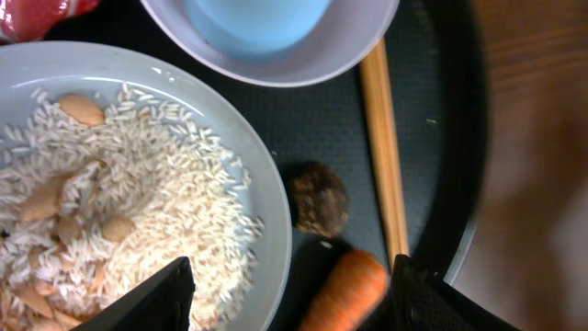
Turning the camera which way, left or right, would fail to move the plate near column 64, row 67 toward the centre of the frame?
Right.
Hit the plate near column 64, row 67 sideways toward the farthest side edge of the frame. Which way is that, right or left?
Right.
